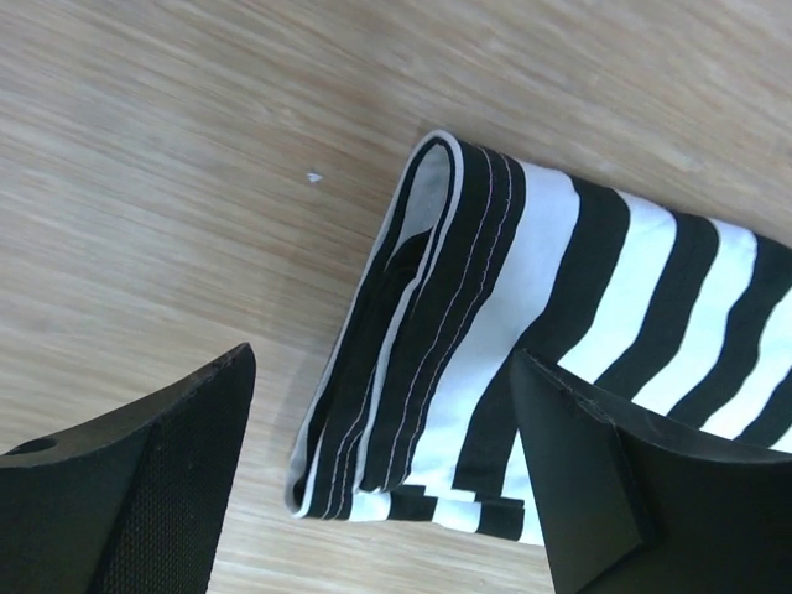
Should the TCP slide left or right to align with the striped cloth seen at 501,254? right
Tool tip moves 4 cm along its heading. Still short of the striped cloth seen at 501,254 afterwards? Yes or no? No.
